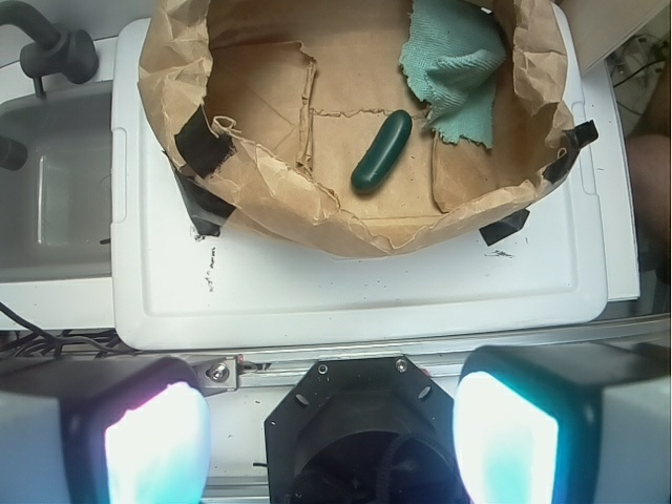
Query: Let me know the depth of the spot at pixel 154,254. Give it in cm.
Result: Around 28.2 centimetres.
Query: In this picture, how far from the camera is the spot at pixel 242,21 (cm)?
Result: Around 27.5 centimetres.
Query: Along the viewing direction, how far away is the spot at pixel 440,263 (cm)?
Result: Around 27.7 centimetres.
Query: Where along the depth axis is the spot at pixel 595,306, counting from the camera (cm)?
Result: Around 27.0 centimetres.
Query: Estimate how far from the lens the spot at pixel 660,333 is. Give it in cm.
Result: Around 27.2 centimetres.
Query: What depth would a depth sensor at the camera report for the spot at pixel 128,332 (cm)?
Result: Around 27.7 centimetres.
